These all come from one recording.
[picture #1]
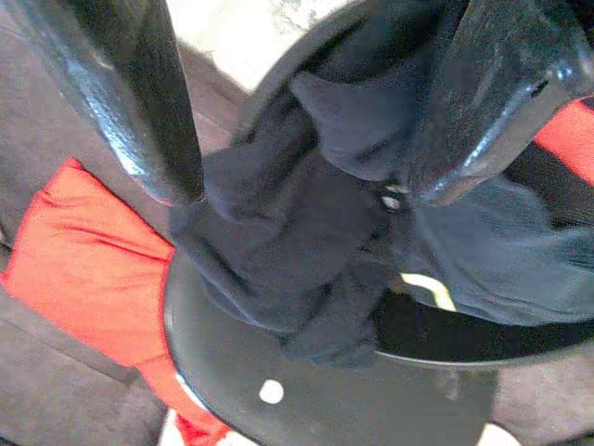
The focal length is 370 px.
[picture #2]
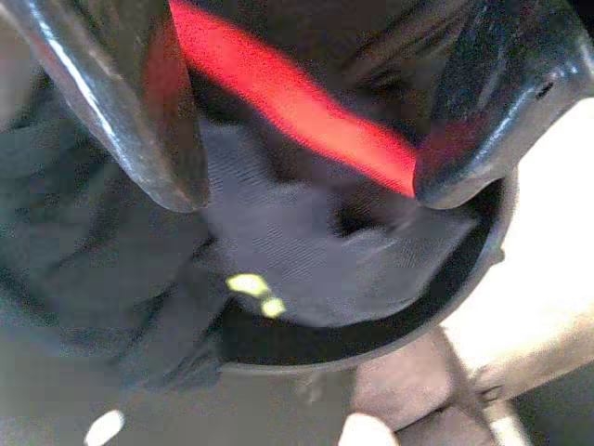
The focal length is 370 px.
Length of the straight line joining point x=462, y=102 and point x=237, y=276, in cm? 18.2 cm
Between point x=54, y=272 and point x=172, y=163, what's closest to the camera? point x=172, y=163
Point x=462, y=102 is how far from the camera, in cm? 7.5 cm
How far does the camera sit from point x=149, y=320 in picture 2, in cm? 26.5 cm
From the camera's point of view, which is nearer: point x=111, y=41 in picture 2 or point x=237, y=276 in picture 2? point x=111, y=41 in picture 2
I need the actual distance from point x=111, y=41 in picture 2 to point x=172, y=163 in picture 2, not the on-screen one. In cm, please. 2.5 cm
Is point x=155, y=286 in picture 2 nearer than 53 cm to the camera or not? yes
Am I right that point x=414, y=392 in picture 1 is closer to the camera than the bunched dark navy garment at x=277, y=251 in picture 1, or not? no
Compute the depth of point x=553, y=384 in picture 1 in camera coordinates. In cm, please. 64.6 cm
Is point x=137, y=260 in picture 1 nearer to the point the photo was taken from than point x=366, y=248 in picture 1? no
